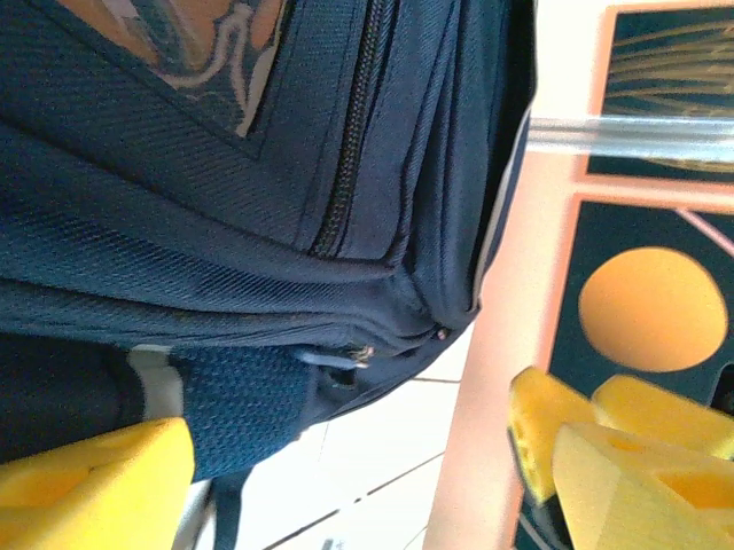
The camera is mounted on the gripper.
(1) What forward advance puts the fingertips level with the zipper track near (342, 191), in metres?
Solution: Roughly 0.04 meters.
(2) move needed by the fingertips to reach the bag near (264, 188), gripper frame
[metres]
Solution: Left by 0.02 meters, then up by 0.05 meters, then forward by 0.02 meters.
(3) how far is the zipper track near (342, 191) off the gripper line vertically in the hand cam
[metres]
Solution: Up by 0.04 meters.
